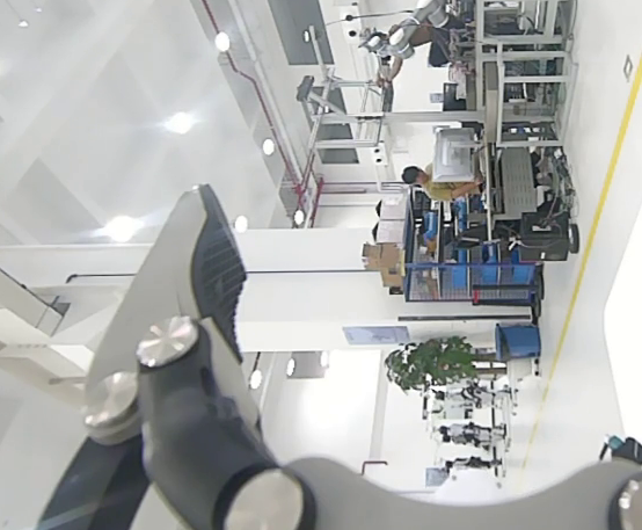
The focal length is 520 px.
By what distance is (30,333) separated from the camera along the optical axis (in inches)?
194.53

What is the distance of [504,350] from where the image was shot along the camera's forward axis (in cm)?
593.5

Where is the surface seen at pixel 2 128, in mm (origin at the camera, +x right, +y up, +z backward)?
(-2274, 1107, -4550)

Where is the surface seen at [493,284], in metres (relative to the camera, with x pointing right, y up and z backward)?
(1.896, -0.216, -5.546)

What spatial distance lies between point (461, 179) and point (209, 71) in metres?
3.60

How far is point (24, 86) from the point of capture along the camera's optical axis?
4646 millimetres

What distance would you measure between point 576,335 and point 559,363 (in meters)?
0.83

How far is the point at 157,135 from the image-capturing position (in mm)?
6040

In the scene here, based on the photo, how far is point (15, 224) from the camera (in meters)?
5.12

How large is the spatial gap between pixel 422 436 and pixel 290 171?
4.13 metres

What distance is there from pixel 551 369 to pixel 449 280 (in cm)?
140.9

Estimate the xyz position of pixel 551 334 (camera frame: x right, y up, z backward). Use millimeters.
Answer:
(2401, -739, -5214)

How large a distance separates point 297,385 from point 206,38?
4807mm

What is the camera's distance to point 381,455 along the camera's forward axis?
305.69 inches

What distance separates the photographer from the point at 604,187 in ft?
10.14

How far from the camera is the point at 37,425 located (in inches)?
233.43

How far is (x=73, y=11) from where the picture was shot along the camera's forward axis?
4.76 m
